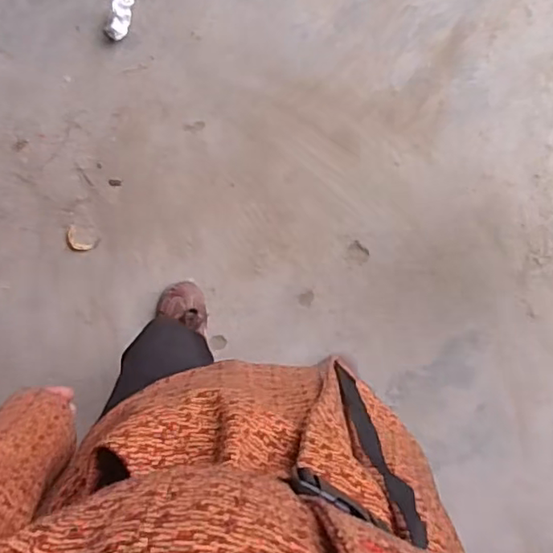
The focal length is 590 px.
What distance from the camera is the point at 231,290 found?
121.0cm

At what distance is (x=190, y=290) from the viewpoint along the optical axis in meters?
1.168

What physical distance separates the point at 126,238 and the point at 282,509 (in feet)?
3.138

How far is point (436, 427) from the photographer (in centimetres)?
129.9

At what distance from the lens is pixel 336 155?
1186 millimetres

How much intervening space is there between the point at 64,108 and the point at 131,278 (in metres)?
0.361

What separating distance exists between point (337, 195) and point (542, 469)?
748mm

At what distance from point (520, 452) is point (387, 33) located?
935 mm

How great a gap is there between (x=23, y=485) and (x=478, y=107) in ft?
3.588

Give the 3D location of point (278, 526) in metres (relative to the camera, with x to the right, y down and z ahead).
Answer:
(0.000, 0.104, 0.253)

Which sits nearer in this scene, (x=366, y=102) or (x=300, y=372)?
(x=300, y=372)

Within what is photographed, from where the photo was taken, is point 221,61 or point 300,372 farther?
point 221,61

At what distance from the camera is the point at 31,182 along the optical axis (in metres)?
1.118

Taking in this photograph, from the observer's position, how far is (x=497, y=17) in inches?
46.92

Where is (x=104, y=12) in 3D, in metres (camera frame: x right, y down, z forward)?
(-0.341, -0.520, 1.107)

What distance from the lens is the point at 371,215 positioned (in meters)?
1.212

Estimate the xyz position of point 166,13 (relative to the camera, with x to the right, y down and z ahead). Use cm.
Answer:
(-21.9, -52.0, 111.6)

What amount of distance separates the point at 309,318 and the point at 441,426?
38.2 centimetres

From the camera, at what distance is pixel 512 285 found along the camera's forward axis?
1.269 m

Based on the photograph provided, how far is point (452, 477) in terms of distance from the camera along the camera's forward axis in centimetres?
132.3

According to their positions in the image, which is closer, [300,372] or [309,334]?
[300,372]
